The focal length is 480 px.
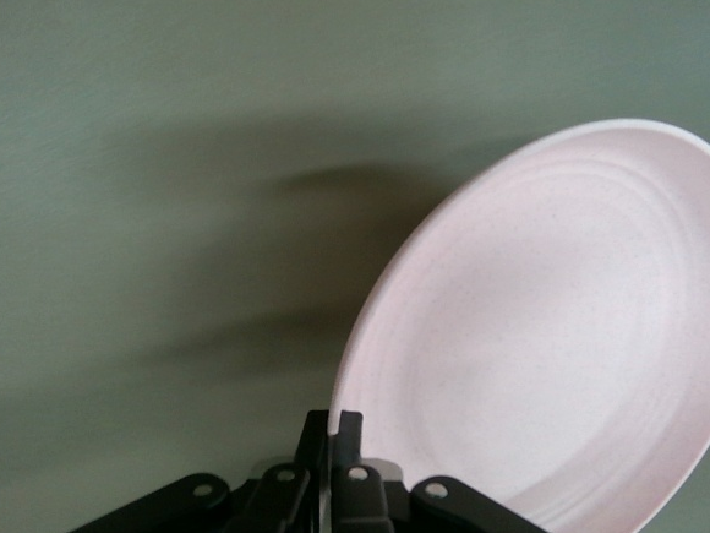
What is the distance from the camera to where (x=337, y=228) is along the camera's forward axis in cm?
21.9

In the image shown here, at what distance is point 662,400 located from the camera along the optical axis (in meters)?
0.216

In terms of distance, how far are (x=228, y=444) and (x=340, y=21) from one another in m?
0.197

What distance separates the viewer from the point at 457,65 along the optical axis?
21.8 cm

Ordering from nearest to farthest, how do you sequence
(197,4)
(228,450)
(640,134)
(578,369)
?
1. (640,134)
2. (197,4)
3. (578,369)
4. (228,450)

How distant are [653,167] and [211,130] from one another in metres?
0.168

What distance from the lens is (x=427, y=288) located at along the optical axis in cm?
16.6

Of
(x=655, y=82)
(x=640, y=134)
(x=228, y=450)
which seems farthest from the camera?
(x=655, y=82)

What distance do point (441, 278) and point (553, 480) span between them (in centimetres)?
12.9

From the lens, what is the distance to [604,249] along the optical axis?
186 millimetres

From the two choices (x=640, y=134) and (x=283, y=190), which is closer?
(x=640, y=134)

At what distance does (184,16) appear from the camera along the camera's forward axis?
0.594 ft

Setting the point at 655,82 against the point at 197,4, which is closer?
the point at 197,4

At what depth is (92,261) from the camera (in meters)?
0.191

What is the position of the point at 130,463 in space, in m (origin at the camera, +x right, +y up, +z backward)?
(-0.103, -0.090, -0.215)

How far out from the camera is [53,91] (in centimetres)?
17.4

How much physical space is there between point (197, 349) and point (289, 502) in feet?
0.395

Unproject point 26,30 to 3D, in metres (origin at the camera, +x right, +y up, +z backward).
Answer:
(-0.114, 0.082, -0.168)

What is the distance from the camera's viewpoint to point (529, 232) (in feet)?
0.566

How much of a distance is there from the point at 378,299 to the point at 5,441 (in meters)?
0.175

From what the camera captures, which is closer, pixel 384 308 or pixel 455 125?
pixel 384 308

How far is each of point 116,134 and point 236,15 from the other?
0.065 metres

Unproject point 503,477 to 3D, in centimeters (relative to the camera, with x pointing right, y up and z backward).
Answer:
(6.8, -9.7, -21.3)
